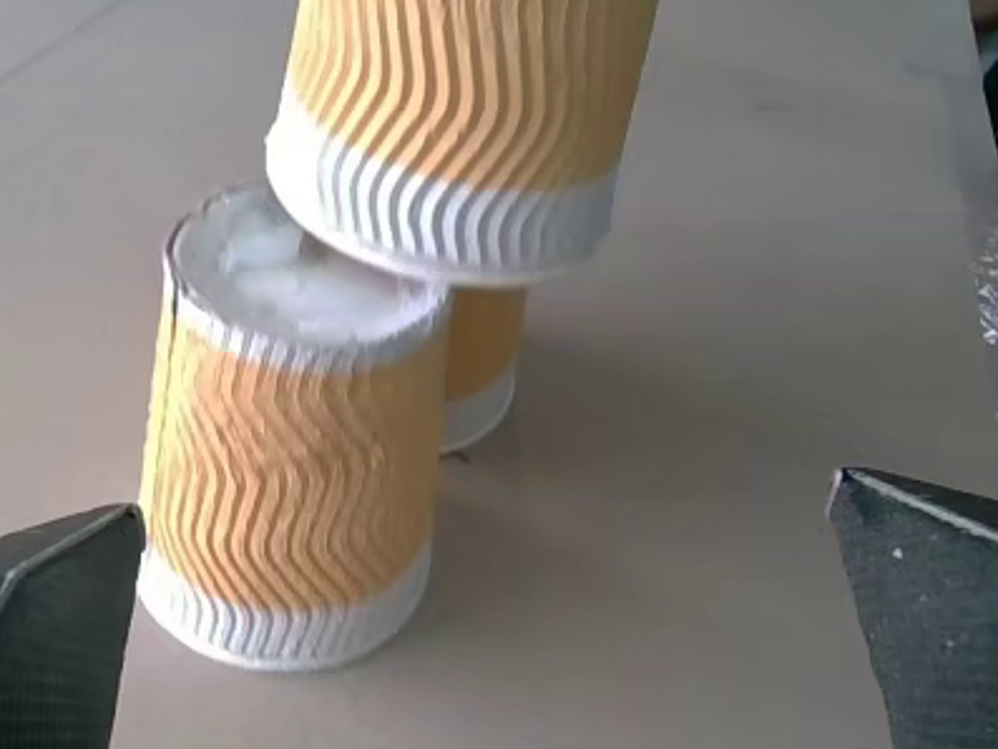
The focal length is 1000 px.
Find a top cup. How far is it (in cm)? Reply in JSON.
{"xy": [478, 1], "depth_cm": 14.6}
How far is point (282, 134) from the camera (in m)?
0.172
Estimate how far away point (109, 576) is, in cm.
9.2
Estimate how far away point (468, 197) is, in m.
0.165
